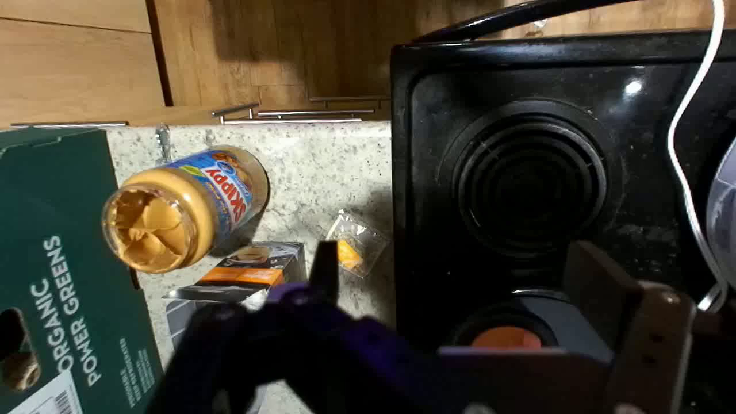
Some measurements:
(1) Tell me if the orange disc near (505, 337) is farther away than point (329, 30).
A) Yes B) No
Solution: B) No
